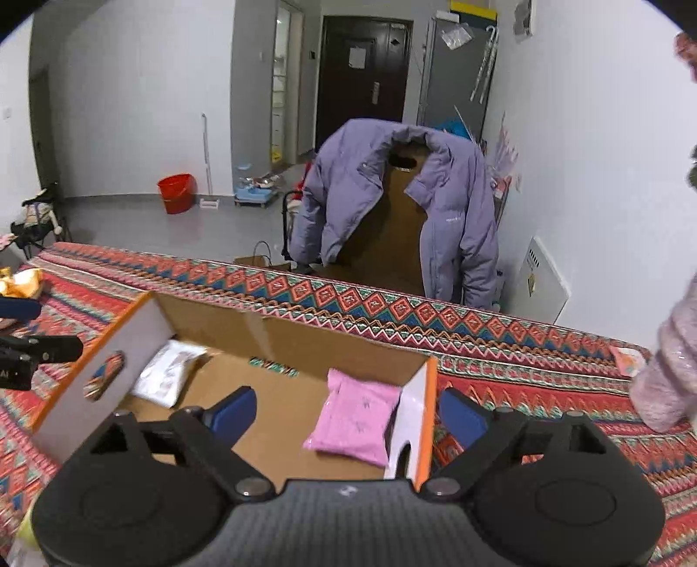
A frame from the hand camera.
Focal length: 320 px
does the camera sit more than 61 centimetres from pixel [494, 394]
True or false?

False

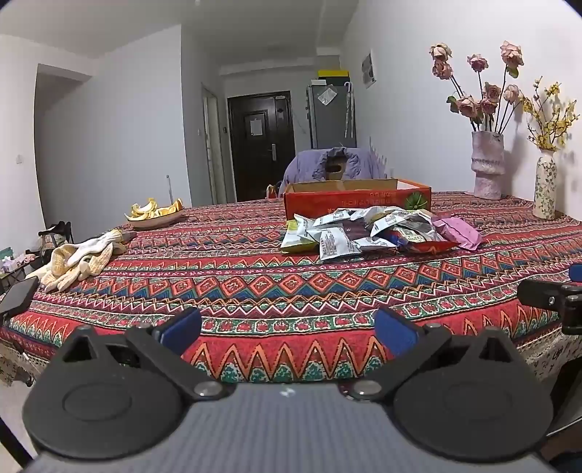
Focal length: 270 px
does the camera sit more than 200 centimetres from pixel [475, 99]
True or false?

False

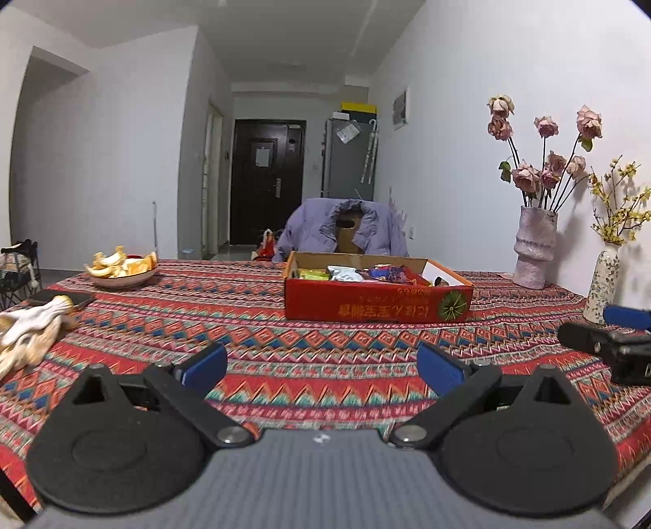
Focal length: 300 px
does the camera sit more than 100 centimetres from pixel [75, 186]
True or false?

True

